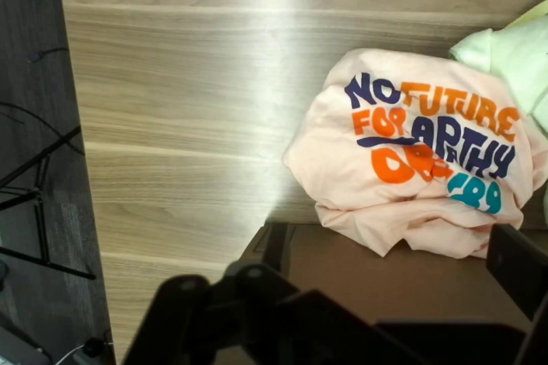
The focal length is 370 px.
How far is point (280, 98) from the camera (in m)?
0.450
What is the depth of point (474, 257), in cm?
39.8
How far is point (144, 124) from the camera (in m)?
0.483
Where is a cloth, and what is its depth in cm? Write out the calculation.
Pixel: (416, 155)
Edges: (314, 100), (519, 210)
Apparent span = sqrt((519 - 314)^2 + (210 - 100)^2) = 233 px
True span ≈ 24.6 cm
Depth = focal length * true span / apparent span = 370 * 24.6 / 233 = 39.1 cm
